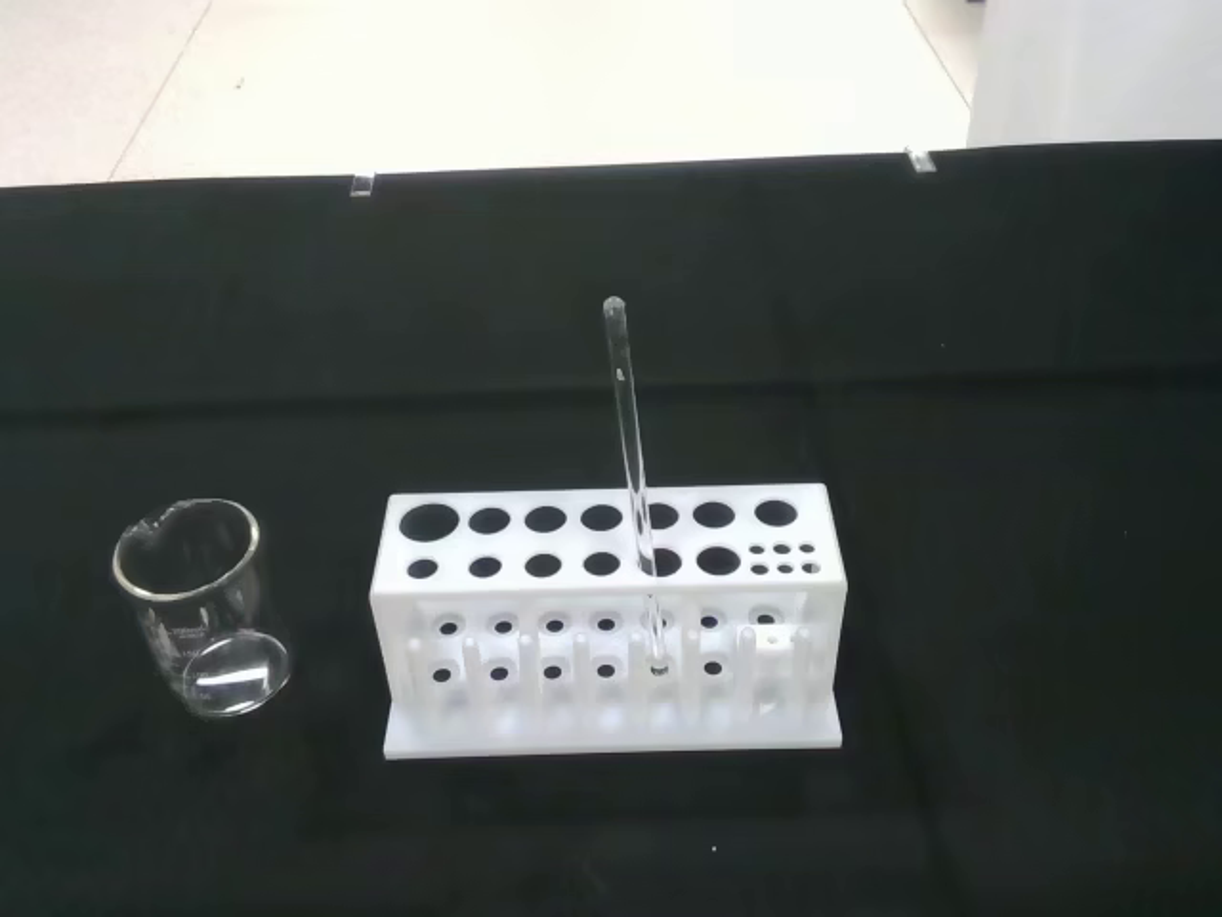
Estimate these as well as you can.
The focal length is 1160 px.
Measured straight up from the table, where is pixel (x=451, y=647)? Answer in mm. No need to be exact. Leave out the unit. 46
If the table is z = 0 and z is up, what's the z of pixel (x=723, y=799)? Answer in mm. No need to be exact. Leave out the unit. 0
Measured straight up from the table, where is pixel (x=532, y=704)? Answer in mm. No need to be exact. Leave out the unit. 19
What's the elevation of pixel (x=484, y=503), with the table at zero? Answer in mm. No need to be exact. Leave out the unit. 88
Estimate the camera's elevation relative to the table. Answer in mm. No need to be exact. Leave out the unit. 500
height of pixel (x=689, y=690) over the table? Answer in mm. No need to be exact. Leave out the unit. 27
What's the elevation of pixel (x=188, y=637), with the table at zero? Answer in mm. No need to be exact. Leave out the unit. 63
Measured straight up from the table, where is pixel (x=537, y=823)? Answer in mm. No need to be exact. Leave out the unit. 0
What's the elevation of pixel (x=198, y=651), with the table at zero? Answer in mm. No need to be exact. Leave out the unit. 50
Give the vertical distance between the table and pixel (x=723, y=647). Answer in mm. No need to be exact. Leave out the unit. 38
